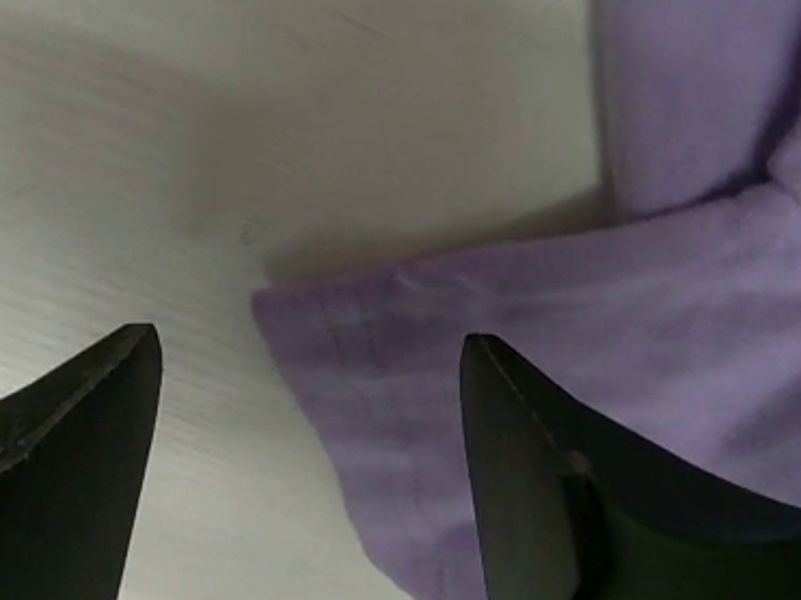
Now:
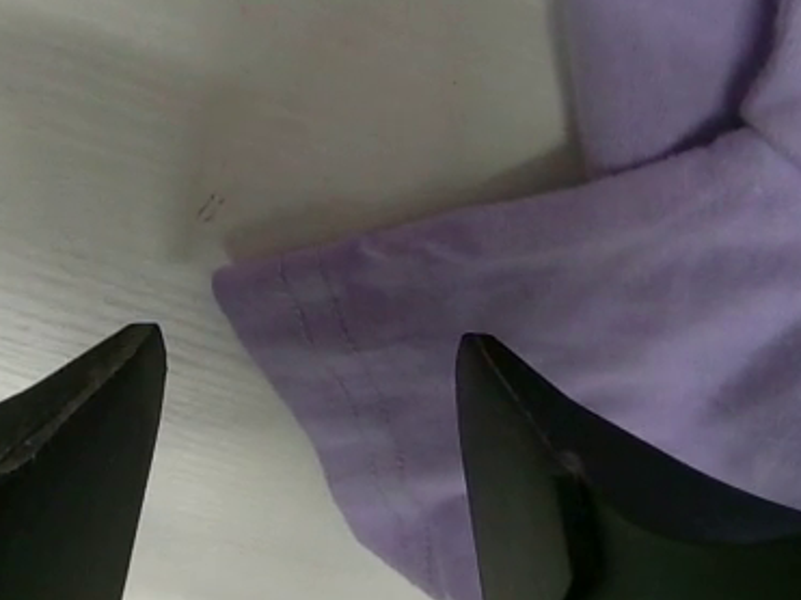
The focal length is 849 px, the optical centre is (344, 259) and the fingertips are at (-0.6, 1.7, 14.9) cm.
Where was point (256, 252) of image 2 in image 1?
[295, 276]
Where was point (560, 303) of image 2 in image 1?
[585, 337]
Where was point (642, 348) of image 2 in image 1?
[662, 385]
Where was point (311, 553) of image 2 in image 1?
[322, 570]
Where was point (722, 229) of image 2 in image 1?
[744, 277]
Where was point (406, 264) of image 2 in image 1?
[439, 294]
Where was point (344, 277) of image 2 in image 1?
[378, 304]
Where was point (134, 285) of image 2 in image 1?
[174, 302]
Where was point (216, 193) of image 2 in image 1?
[255, 215]
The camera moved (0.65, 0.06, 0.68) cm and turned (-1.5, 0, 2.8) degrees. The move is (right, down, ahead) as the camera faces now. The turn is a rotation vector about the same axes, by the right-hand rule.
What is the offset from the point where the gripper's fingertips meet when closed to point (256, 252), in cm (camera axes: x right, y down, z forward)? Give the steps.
Same point in image 1: (295, 276)
Lens distortion: small
Without the rotation = (295, 276) rotated by (1.5, 0, -2.8) degrees = (295, 256)
Disparity in x = 295 − 256 = 39 px
Pixels from centre = 295 − 344 = -49 px
Depth = (focal length × move right − pixels from centre × move ahead) / disparity = (849 × 0.65 − (-49) × 0.68) / 39 = (551.85 − (-33.32)) / 39 = 585.17 / 39 = 15.0 cm
Right of the camera = (x − centre x) × depth / focal length = (256 − 344) × 15.0 / 849 = -1.6 cm
Down from the camera = (y − centre y) × depth / focal length = (252 − 259) × 15.0 / 849 = -0.1 cm
From the fingertips = (right, down, depth) − fingertips = (-1.6, -0.1, 15.0) − (-0.6, 1.7, 14.9) = (-1.0, -1.8, 0.1) cm
Between the fingers? maybe
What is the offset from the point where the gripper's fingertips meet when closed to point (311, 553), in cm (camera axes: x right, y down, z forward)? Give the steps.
Same point in image 1: (322, 570)
Lens distortion: small
Without the rotation = (322, 570) rotated by (1.5, 0, -2.8) degrees = (337, 546)
Disparity in x = 337 − 311 = 26 px
Pixels from centre = 337 − 344 = -7 px
Depth = (focal length × move right − pixels from centre × move ahead) / disparity = (849 × 0.65 − (-7) × 0.68) / 26 = (551.85 − (-4.76)) / 26 = 556.61 / 26 = 21.4 cm
Right of the camera = (x − centre x) × depth / focal length = (311 − 344) × 21.4 / 849 = -0.8 cm
Down from the camera = (y − centre y) × depth / focal length = (553 − 259) × 21.4 / 849 = 7.4 cm
From the fingertips = (right, down, depth) − fingertips = (-0.8, 7.4, 21.4) − (-0.6, 1.7, 14.9) = (-0.2, 5.7, 6.5) cm
Between the fingers? no
